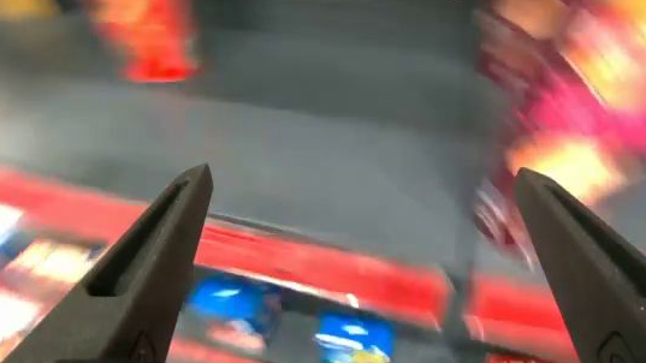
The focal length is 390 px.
Estimate the camera's range to the surface at (329,154). Measure in millimetres.
354
Does the surface at (338,352) lie beyond 1200 mm of the camera?
no
Which of the surface at (617,255) and the surface at (492,274) is the camera farther from?
surface at (492,274)
